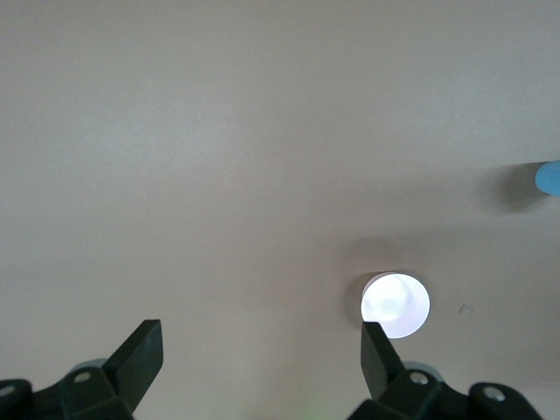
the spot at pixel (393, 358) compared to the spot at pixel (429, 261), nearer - the spot at pixel (393, 358)
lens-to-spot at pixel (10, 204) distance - 60.1 cm
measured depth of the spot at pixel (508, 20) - 54.1 cm
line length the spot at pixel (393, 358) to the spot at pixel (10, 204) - 71.8 cm
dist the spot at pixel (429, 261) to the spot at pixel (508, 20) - 41.2 cm
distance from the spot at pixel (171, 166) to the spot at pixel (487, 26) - 57.1 cm
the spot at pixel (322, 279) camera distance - 61.0 cm
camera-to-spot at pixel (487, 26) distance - 54.3 cm
